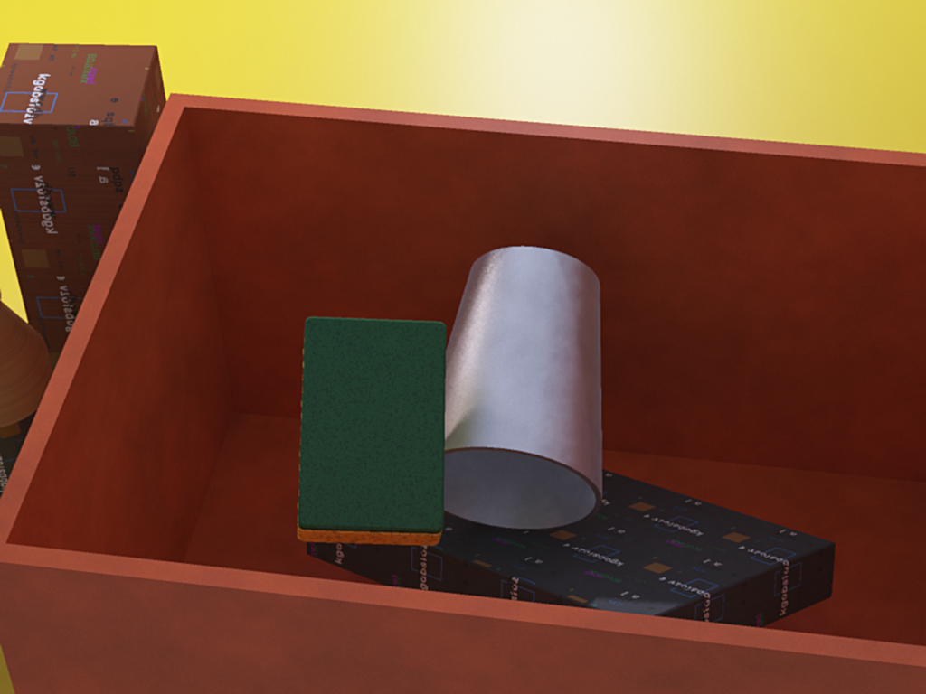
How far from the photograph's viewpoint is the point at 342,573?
1.20m

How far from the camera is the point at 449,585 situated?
41.94 inches

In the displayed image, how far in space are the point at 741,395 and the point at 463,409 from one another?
0.22 meters

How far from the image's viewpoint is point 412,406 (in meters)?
1.01

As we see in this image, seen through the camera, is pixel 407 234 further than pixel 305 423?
Yes

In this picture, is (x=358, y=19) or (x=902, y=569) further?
(x=358, y=19)

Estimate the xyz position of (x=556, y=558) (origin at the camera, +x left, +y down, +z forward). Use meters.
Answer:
(-0.043, 0.097, 1.060)

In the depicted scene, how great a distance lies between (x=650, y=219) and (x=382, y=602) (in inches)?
11.87

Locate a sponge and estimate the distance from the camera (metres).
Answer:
(373, 432), 1.001 metres

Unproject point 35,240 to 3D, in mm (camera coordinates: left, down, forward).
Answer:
(219, -54, 1186)

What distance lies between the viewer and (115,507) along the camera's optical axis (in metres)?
1.08

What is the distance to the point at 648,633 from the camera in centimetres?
88.9

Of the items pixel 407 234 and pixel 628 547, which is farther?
pixel 407 234

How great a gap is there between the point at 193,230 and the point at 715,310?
0.27 metres

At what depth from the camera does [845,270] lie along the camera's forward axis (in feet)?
3.70

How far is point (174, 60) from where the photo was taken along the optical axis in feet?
4.97

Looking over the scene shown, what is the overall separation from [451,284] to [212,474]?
0.18m

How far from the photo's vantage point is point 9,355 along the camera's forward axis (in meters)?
1.12
